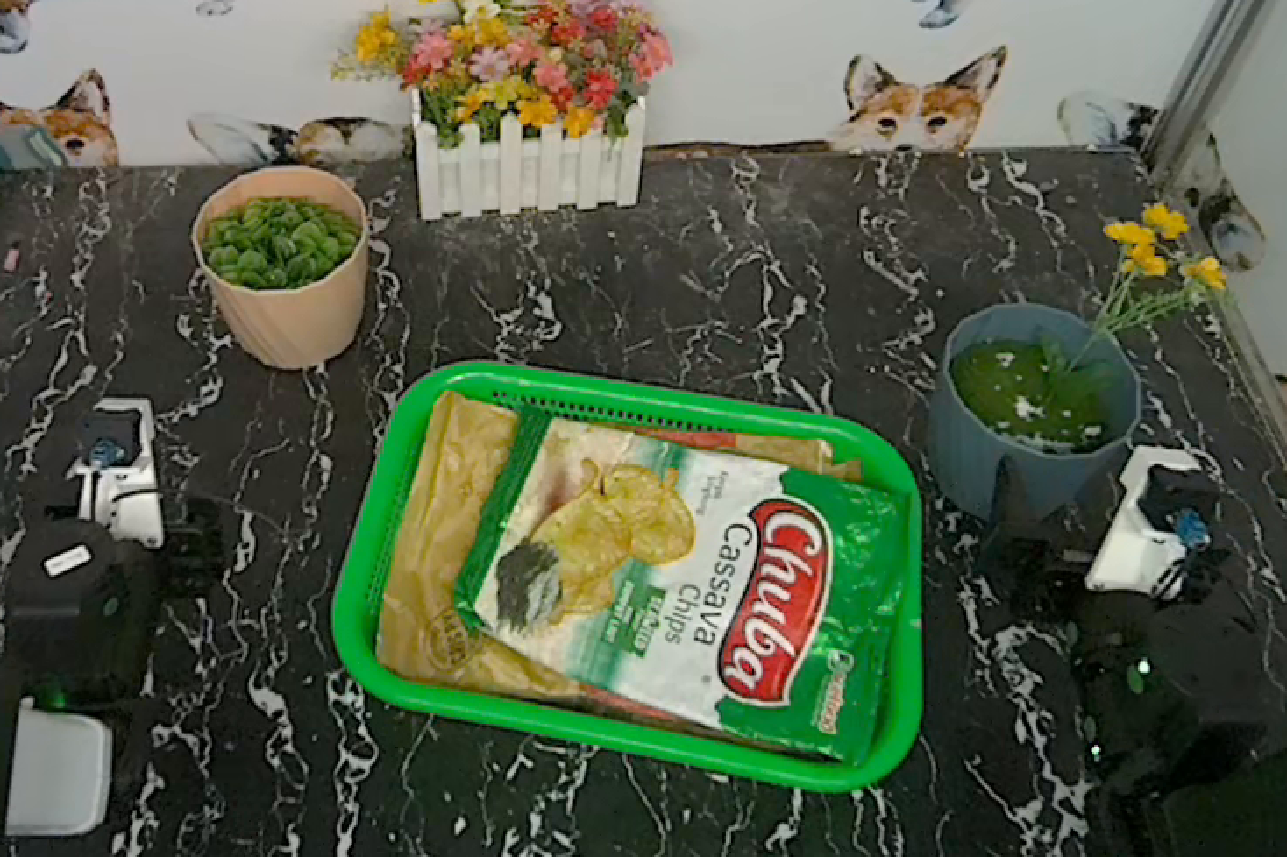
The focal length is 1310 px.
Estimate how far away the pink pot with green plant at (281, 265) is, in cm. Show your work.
Physical size ≈ 16.3 cm
Edge pixels: (281, 167), (281, 363)
Size in the image = 363 - 167 = 196 px
Distance = focal length * physical size / size in the image = 1310 * 16.3 / 196 = 108.9 cm
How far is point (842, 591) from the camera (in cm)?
84.9
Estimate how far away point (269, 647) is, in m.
0.936
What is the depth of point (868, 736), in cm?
79.0
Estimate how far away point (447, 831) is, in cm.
85.7
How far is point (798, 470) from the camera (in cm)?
91.4
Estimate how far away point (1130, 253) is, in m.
0.941
